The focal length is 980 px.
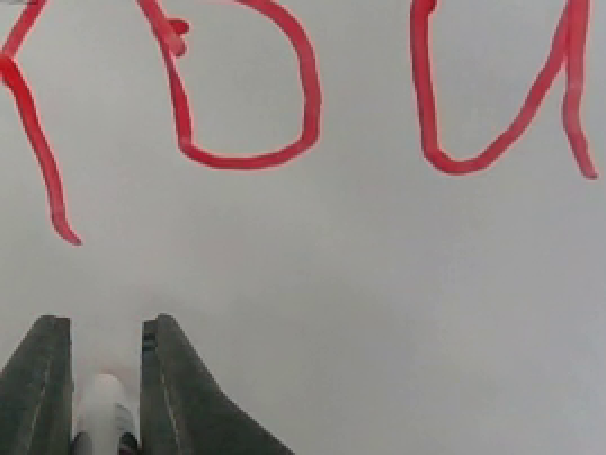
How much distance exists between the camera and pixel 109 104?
162 millimetres

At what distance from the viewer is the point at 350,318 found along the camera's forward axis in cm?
18.5

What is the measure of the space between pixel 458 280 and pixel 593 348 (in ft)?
0.09

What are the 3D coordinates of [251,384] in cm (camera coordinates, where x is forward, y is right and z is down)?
(19.3, -1.1, 3.0)

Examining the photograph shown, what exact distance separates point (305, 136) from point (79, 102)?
0.126 feet

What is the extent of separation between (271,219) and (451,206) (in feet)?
0.10

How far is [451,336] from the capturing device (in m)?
0.19

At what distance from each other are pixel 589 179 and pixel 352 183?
3.8cm

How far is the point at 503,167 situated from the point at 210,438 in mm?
89

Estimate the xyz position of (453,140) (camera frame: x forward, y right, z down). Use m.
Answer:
(0.167, 0.024, -0.014)

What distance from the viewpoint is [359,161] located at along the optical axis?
168 mm

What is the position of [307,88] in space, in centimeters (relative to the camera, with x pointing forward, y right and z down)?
(16.2, 0.0, -2.3)

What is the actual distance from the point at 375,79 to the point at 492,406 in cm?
7.0

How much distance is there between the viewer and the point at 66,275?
7.12 inches

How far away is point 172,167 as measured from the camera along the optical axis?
16.9cm

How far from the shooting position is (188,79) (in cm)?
16.0

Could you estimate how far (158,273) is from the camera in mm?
180

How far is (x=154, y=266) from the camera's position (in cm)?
17.9
